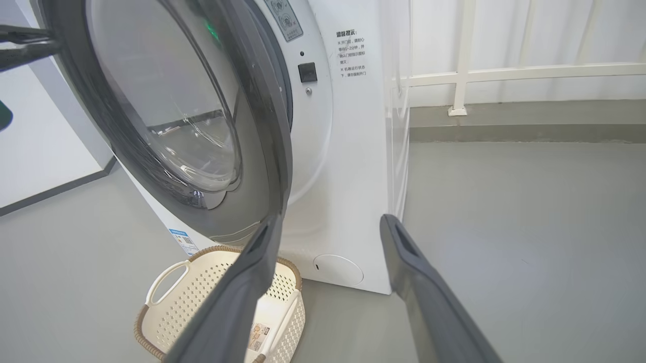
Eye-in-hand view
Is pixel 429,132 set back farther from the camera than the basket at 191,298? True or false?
true

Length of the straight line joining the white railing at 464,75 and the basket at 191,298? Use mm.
1130 millimetres

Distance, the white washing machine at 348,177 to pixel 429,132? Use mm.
775 millimetres

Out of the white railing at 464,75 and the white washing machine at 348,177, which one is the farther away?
the white railing

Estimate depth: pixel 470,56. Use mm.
945 millimetres

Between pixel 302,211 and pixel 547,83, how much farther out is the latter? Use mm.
530 millimetres

